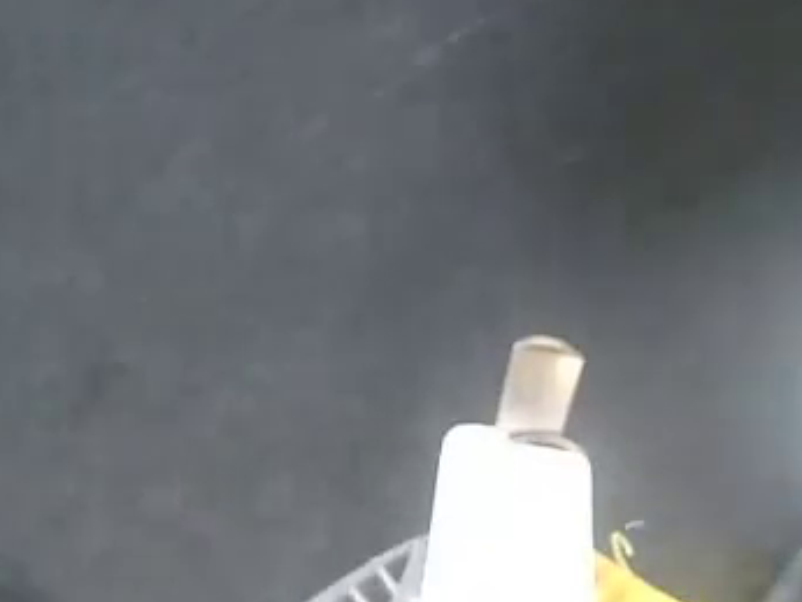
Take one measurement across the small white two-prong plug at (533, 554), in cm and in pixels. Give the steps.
Physical span ≈ 1.8 cm
Edges: (426, 549), (593, 557)
Apparent span = √((593 − 426)² + (557 − 549)²) = 167 px
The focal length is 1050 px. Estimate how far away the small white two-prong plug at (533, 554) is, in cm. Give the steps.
Distance from the camera = focal length × physical span ÷ apparent span = 1050 × 1.8 ÷ 167 = 11.3 cm
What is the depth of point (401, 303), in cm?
17.7
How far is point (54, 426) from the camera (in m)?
0.188
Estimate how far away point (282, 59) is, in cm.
16.8
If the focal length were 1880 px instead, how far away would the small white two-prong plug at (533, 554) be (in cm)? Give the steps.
Distance from the camera = focal length × physical span ÷ apparent span = 1880 × 1.8 ÷ 167 = 20.3 cm
